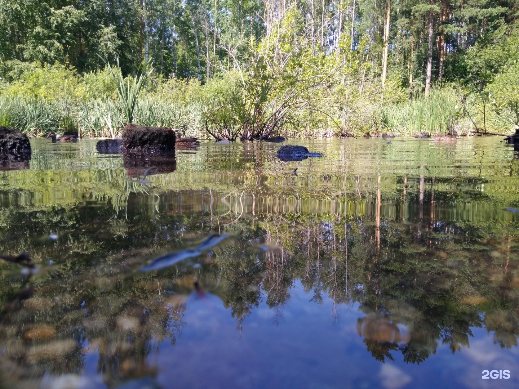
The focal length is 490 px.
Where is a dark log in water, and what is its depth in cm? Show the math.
Pixel: (148, 139)
Endpoints: (122, 137), (175, 140)
Size in the image = √((175 − 122)² + (140 − 137)²) = 53 px
Actual size ≈ 34.8 cm
Distance = focal length × actual size ÷ size in the image = 490 × 34.8 ÷ 53 = 321.7 cm
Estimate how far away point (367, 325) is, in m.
1.365
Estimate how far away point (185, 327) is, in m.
1.363
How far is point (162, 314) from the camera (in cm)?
137.8
